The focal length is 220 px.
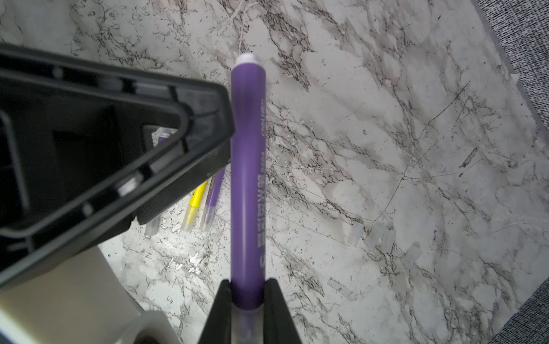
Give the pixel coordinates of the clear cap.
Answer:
(246, 331)

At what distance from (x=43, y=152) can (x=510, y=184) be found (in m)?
0.636

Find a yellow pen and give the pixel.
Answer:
[196, 200]

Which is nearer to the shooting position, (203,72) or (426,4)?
(203,72)

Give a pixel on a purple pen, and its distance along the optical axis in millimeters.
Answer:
[246,183], 87 millimeters

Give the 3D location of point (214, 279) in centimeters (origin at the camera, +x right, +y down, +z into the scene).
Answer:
(-9.1, 15.0, 32.3)

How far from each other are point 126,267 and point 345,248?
13.20 inches

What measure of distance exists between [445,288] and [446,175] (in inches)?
7.47

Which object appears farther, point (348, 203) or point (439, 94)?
point (439, 94)

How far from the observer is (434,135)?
0.404m

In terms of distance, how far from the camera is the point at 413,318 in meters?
0.416

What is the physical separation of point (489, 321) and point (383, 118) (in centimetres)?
41.7

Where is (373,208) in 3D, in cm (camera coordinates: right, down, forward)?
(16.1, 5.6, 38.3)

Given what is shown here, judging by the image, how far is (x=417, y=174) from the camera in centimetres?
40.1

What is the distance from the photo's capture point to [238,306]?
8.4cm

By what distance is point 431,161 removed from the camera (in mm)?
406

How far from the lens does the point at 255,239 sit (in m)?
0.087

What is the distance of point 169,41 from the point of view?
288mm

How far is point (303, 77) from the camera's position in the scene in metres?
0.339
